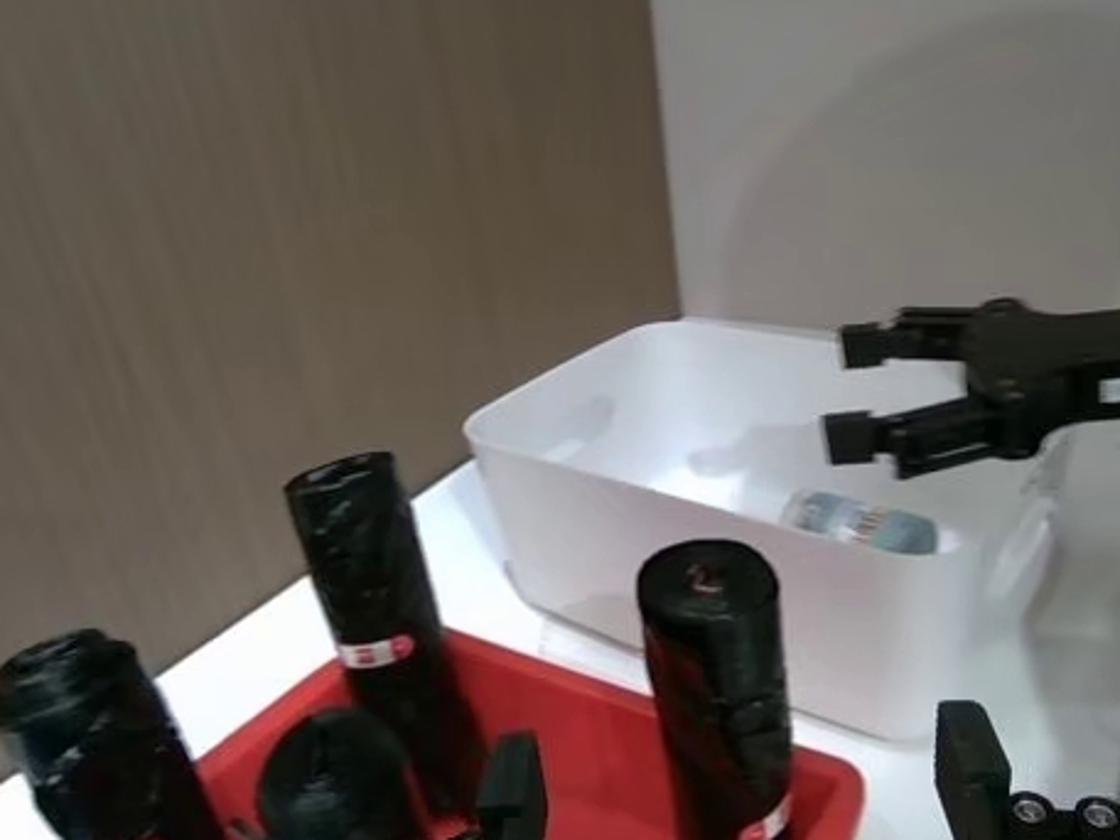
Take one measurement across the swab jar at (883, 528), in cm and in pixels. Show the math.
Physical size ≈ 10.1 cm
Endpoints: (787, 504), (937, 542)
Apparent size = √((937 − 787)² + (542 − 504)²) = 155 px
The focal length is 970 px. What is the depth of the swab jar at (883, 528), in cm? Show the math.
Depth = focal length × physical size ÷ apparent size = 970 × 10.1 ÷ 155 = 63.2 cm
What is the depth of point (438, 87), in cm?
67.1
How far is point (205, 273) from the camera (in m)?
0.540
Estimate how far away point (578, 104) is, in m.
0.810
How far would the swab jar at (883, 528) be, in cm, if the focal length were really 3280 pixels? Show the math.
Depth = focal length × physical size ÷ apparent size = 3280 × 10.1 ÷ 155 = 213.7 cm
